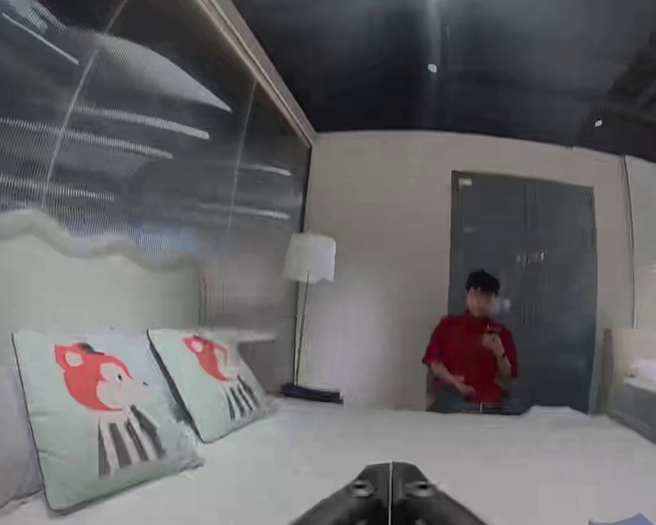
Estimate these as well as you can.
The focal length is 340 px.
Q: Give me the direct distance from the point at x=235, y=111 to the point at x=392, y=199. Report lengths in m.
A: 1.642 m
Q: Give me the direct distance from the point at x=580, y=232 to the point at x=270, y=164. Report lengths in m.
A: 2.810 m
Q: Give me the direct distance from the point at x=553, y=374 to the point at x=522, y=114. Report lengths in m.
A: 2.399 m
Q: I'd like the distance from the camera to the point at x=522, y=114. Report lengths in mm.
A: 2524 mm
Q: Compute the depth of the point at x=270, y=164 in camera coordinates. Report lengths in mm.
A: 2632 mm
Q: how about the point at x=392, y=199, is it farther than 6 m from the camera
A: no
